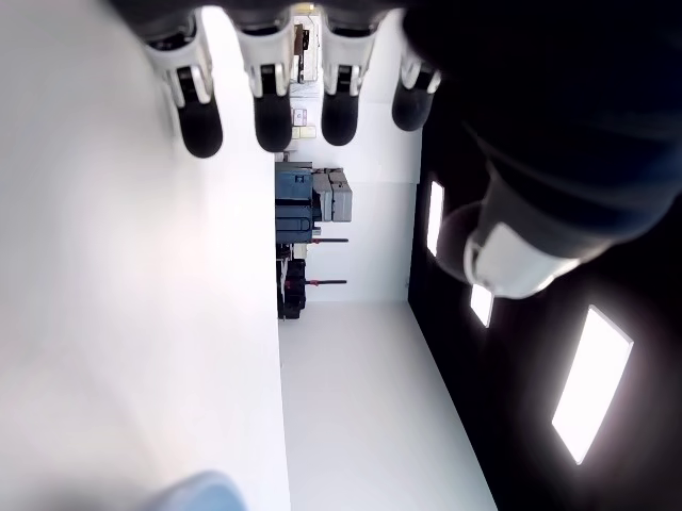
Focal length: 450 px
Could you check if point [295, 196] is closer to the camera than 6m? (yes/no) yes
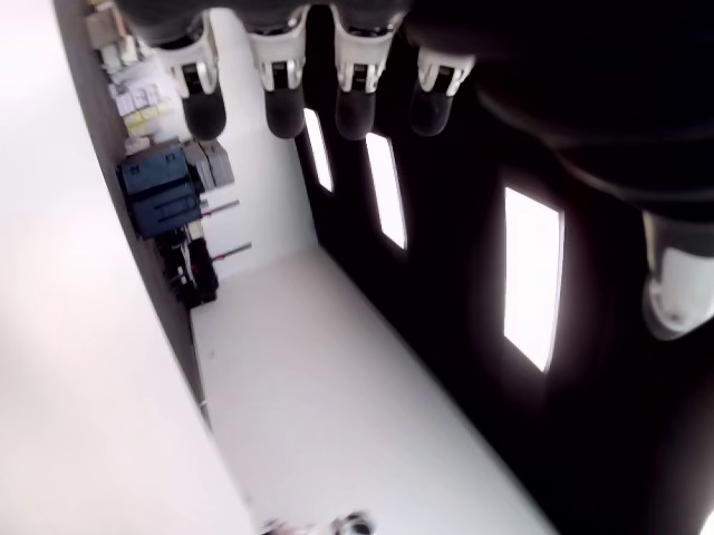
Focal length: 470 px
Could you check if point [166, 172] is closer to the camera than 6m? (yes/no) yes
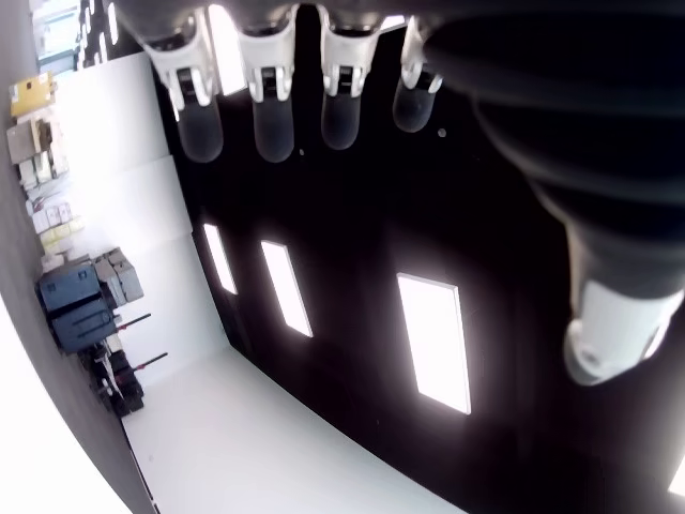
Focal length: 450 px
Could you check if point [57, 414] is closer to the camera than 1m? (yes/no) yes
